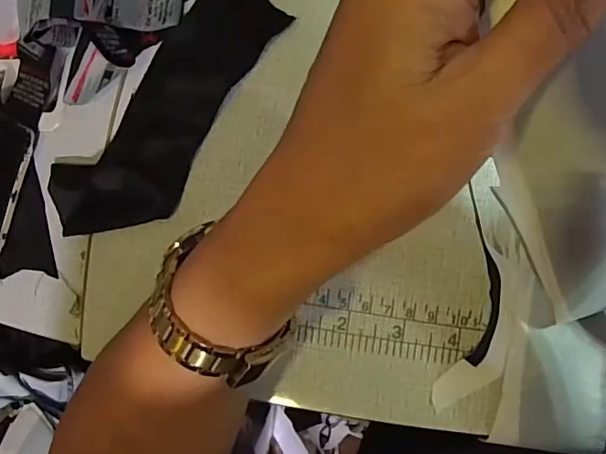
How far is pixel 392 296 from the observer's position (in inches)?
9.88

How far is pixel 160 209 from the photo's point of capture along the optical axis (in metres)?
0.270

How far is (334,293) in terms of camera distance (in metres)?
0.257

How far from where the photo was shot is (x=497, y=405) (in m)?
0.236

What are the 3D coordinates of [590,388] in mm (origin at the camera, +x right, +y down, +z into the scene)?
(126, 74, 220)

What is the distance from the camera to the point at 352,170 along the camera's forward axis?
5.13 inches

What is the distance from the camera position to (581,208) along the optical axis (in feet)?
0.628

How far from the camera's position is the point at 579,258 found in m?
0.202

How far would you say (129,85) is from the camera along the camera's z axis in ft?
0.939

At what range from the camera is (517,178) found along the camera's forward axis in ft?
0.638
